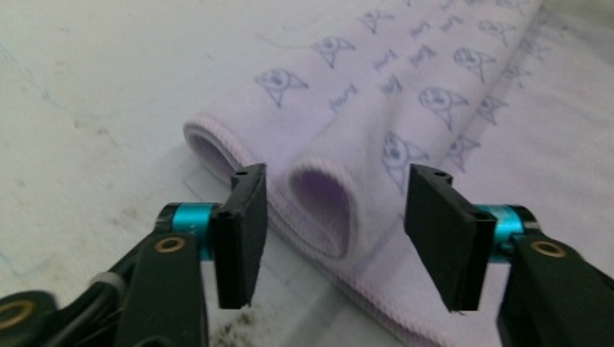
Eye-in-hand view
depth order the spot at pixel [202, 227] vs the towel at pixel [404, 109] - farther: the towel at pixel [404, 109]
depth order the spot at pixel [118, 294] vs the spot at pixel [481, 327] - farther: the spot at pixel [481, 327]
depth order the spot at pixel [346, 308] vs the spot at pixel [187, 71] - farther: the spot at pixel [187, 71]
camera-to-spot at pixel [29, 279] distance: 12 centimetres
